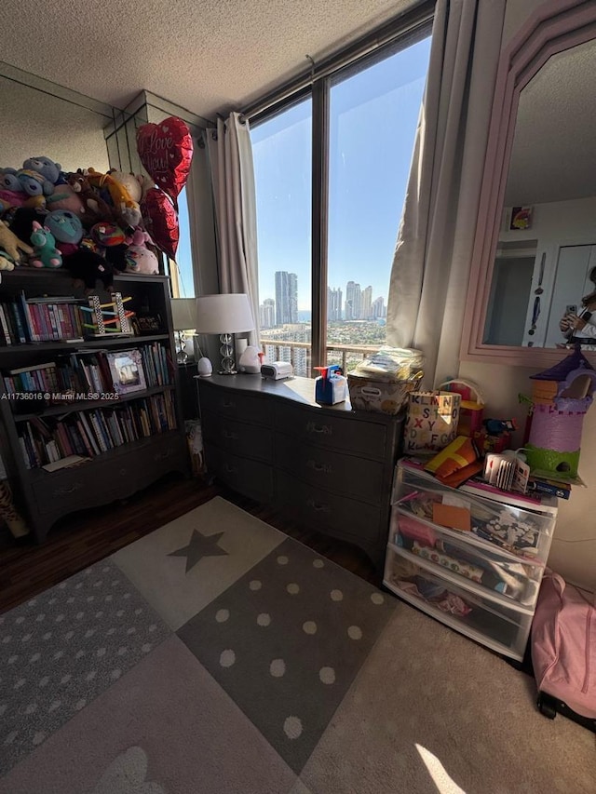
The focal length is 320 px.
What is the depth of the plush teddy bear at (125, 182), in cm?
172.7
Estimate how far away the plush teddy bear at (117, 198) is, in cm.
164.2
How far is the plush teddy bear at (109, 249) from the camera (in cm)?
168.7
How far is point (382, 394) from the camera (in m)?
1.345
